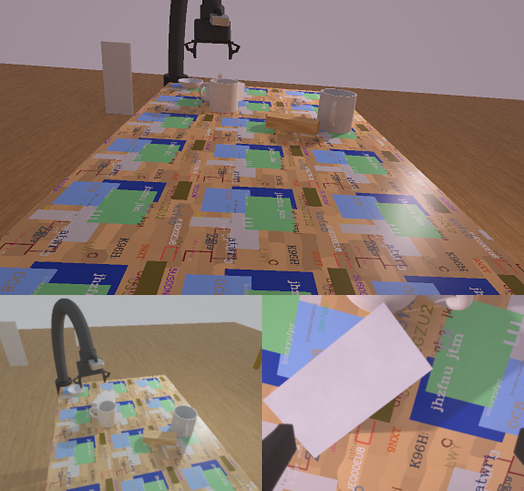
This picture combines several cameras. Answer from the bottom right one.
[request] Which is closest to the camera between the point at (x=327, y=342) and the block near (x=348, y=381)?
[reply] The block near (x=348, y=381).
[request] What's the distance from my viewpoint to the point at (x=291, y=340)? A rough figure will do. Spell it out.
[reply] Twenty-one centimetres.
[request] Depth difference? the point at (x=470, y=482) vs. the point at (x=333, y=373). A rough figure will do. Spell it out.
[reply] Seven centimetres.
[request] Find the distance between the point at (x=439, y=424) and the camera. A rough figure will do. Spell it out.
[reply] Twenty-three centimetres.
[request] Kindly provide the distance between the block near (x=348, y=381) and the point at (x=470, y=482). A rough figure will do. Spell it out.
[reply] Seventeen centimetres.
